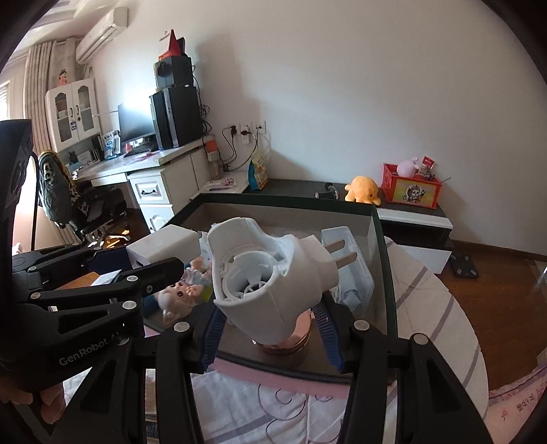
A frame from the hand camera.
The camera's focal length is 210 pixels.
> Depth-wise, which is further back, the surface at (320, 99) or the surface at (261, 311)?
surface at (320, 99)
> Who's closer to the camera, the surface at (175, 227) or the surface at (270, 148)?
surface at (175, 227)
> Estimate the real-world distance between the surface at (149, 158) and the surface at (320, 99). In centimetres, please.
101.1
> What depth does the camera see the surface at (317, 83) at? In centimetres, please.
94.7
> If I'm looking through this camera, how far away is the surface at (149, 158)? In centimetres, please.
96.3
